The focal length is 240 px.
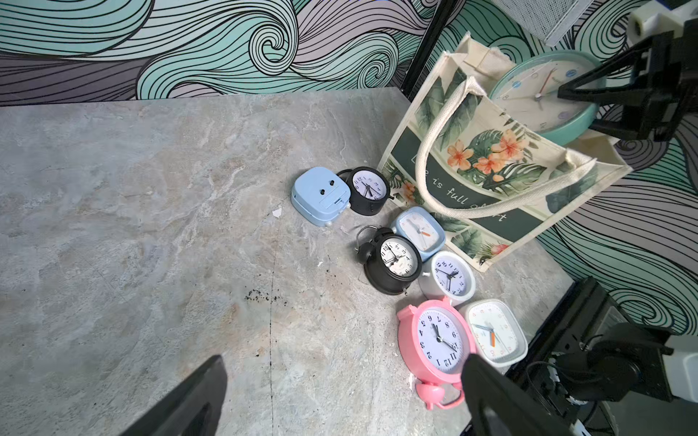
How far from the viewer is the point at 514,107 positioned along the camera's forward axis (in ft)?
1.136

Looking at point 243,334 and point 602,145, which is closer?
point 243,334

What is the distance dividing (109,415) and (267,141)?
0.431 m

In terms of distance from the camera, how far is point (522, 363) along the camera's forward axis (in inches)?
16.46

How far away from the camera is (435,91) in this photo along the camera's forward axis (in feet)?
1.203

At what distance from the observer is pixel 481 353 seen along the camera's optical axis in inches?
14.08

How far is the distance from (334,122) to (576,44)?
53.8 centimetres

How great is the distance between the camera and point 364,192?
471 mm

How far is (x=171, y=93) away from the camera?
0.500 metres

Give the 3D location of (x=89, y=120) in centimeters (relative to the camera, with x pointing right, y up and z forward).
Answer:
(-42.4, 16.0, 40.6)

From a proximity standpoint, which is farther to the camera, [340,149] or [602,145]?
[340,149]

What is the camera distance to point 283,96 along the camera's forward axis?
23.48 inches

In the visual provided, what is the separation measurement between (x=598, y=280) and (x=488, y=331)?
1.421 feet

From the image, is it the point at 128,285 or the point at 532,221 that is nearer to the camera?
the point at 128,285

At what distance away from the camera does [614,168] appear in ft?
0.989

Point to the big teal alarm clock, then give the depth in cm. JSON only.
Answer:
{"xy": [544, 94], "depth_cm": 33.0}

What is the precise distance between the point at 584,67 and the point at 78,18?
0.710 m

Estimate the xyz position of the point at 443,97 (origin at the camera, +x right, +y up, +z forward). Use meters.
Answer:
(0.147, 0.174, 0.362)
